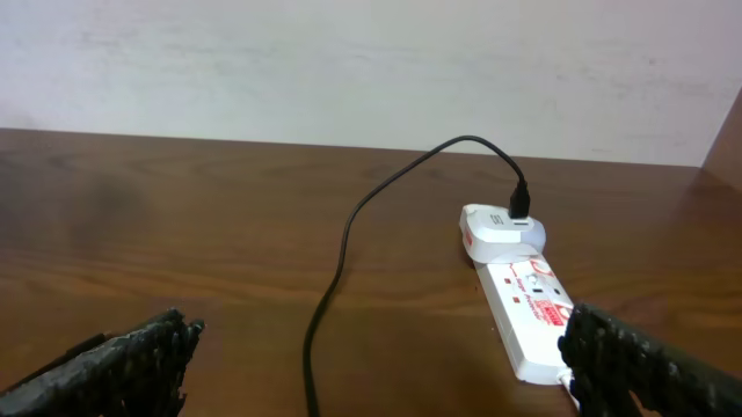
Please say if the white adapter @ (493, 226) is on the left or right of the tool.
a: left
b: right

b

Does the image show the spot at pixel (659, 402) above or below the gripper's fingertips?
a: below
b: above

a

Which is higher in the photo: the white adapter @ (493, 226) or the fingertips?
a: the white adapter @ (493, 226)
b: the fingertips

a

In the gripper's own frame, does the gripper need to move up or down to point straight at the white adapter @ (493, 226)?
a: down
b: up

a

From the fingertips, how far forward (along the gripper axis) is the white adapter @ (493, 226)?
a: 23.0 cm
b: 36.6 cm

a

